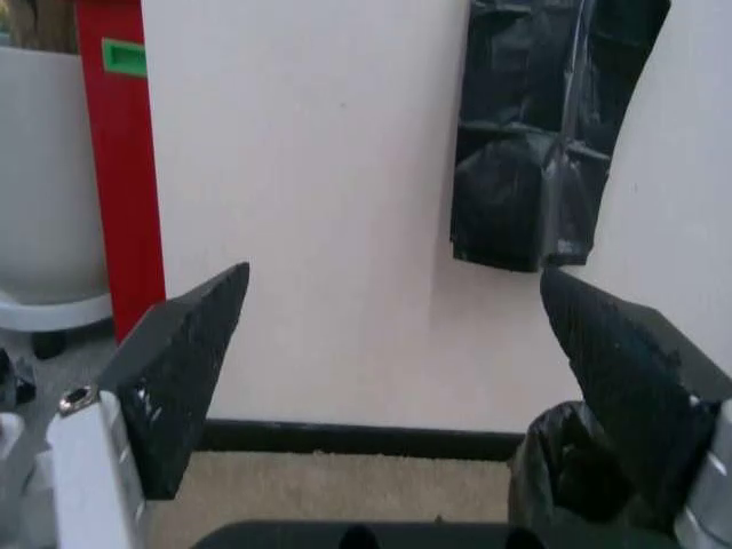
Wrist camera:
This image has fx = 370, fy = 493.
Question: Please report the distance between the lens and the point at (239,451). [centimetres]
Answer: about 71.5 centimetres

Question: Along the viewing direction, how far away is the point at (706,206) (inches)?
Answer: about 25.1 inches

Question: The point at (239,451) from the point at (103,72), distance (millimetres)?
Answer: about 571 millimetres

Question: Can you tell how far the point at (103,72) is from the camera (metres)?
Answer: about 0.645 metres

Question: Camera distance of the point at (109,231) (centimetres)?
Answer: about 71.6 centimetres

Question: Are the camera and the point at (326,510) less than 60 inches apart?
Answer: yes

